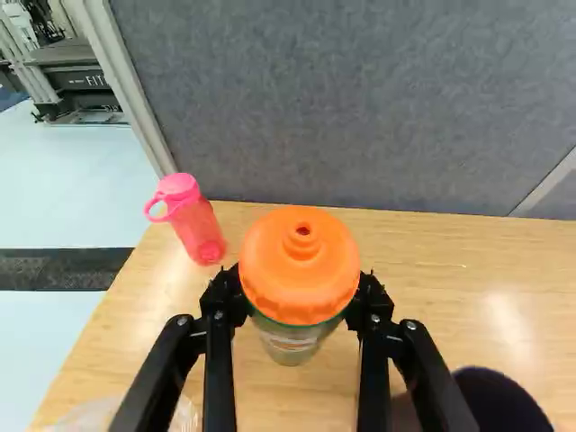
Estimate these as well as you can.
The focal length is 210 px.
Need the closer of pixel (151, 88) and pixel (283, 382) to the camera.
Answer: pixel (283, 382)
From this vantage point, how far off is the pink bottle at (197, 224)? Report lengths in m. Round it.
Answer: 0.33
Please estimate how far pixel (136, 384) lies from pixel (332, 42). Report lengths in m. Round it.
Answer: 0.42
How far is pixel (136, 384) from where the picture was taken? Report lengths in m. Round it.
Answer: 0.09
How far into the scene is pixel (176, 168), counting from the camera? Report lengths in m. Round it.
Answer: 0.48
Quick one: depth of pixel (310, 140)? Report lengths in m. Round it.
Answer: 0.42
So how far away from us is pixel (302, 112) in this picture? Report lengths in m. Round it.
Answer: 0.38
